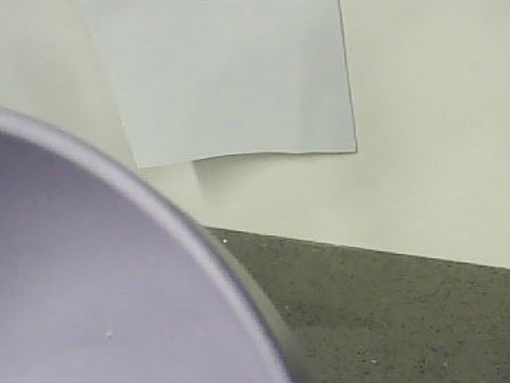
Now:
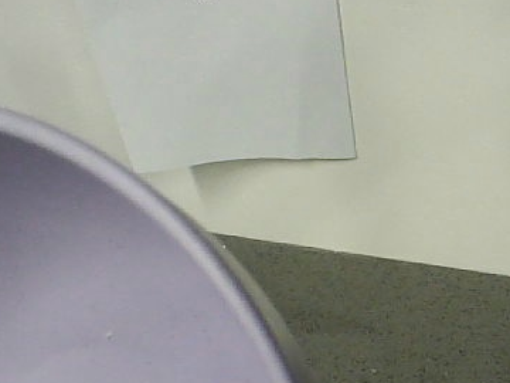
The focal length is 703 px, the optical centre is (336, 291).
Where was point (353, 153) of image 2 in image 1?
[354, 147]
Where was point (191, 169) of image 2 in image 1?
[193, 164]
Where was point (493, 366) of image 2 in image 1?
[492, 357]
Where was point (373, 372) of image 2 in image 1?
[373, 363]
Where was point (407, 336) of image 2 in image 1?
[407, 328]
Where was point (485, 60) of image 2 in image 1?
[483, 54]
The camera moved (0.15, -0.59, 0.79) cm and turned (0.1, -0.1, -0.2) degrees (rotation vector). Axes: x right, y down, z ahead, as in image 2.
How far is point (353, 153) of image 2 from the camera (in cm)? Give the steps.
In image 1: (354, 147)
Lens distortion: small
Corrected for the turn = (354, 147) rotated by (-0.1, 0.1, 0.2) degrees = (356, 148)
Shift in y = 148 − 153 = -5 px, too small to triangulate
Depth by eye ≈ 65.3 cm
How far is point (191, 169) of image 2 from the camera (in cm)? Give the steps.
In image 1: (193, 164)
Lens distortion: small
Corrected for the turn = (193, 164) rotated by (-0.1, 0.1, 0.2) degrees = (195, 165)
Shift in x = 195 − 191 = 4 px, too small to triangulate
Depth by eye ≈ 75.3 cm
